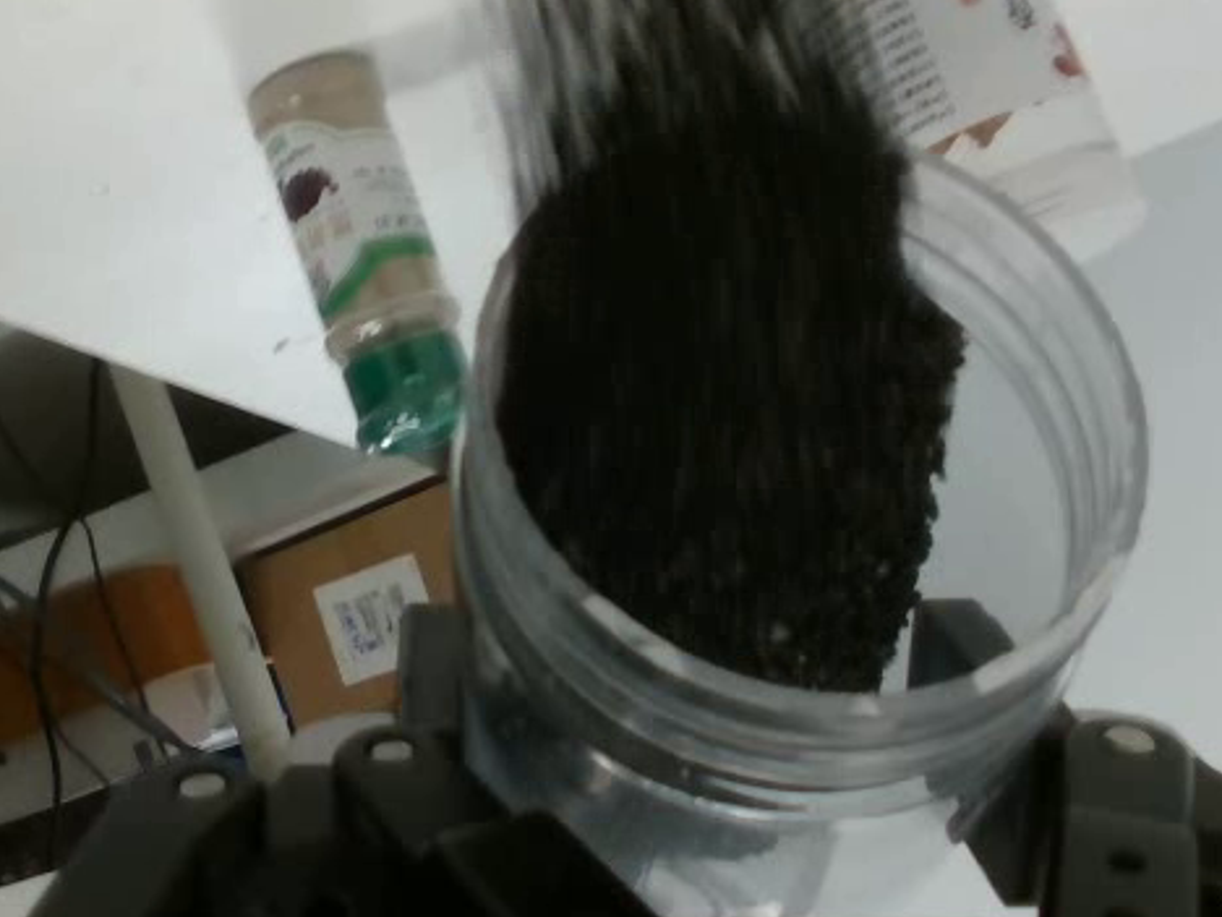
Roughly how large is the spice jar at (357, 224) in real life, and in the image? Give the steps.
True span ≈ 10.9 cm
Edge pixels: (303, 60), (432, 449)
Span in the image = √((432 - 303)² + (449 - 60)²) = 410 px
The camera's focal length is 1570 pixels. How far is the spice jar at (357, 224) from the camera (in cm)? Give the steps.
Distance = focal length × true span / span in the image = 1570 × 10.9 / 410 = 41.7 cm
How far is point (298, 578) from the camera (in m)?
1.422
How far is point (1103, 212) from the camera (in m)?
0.374
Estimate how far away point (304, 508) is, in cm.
136.6
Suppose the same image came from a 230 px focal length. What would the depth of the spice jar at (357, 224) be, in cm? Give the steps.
Distance = focal length × true span / span in the image = 230 × 10.9 / 410 = 6.1 cm
